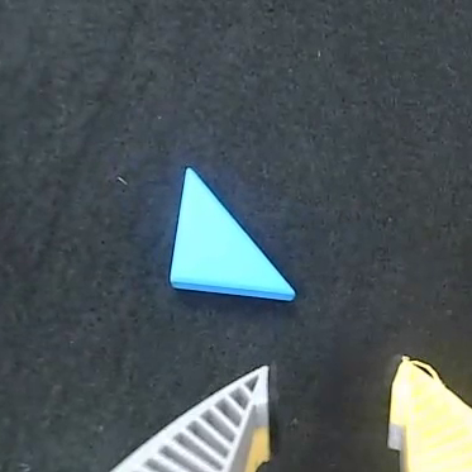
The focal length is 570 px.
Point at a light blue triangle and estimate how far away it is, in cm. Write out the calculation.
Position in the image: (219, 247)
Opposite edges: (176, 287), (244, 230)
Apparent span = sqrt((244 - 176)**2 + (287 - 230)**2) = 89 px
True span ~ 2.4 cm
Depth = focal length * true span / apparent span = 570 * 2.4 / 89 = 15.4 cm
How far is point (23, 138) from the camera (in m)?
0.167
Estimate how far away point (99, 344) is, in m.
0.156
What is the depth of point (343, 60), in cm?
18.8
